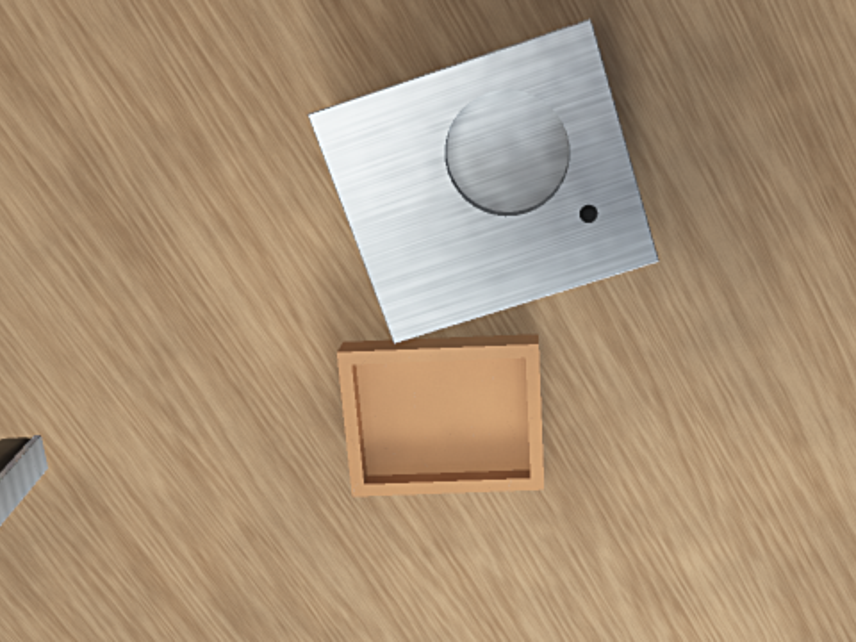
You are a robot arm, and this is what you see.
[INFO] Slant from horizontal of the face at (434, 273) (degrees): 0 degrees
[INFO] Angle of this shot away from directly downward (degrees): 18 degrees
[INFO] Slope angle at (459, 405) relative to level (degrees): 0 degrees
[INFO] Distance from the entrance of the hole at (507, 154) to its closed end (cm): 0.8cm
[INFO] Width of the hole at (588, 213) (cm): 0.6cm
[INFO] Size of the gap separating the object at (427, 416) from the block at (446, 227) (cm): 1.3cm
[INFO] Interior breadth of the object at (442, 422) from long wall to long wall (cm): 5.2cm
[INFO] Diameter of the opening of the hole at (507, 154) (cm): 4.2cm
